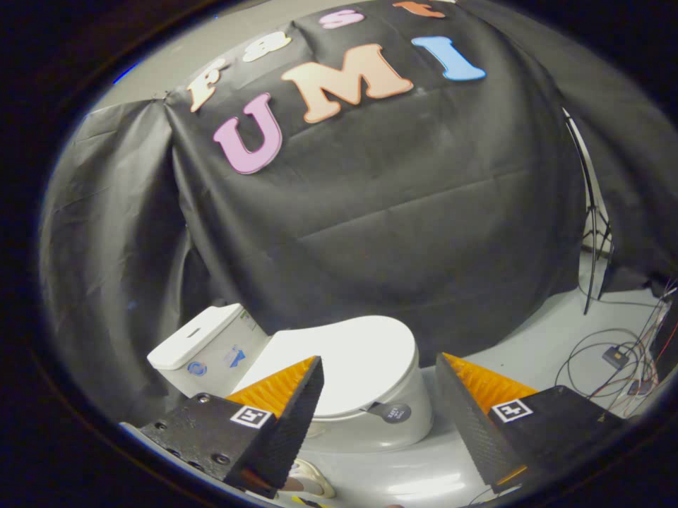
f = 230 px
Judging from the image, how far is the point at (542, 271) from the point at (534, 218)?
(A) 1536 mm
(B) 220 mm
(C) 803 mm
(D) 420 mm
B
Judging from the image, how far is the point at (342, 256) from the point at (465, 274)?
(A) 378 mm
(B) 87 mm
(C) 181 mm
A
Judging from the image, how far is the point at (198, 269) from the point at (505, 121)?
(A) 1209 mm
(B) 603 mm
A
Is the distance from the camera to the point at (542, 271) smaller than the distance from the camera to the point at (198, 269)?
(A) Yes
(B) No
A
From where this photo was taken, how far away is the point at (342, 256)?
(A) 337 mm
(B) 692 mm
B
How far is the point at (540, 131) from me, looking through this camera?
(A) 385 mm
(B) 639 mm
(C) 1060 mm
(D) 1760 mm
A
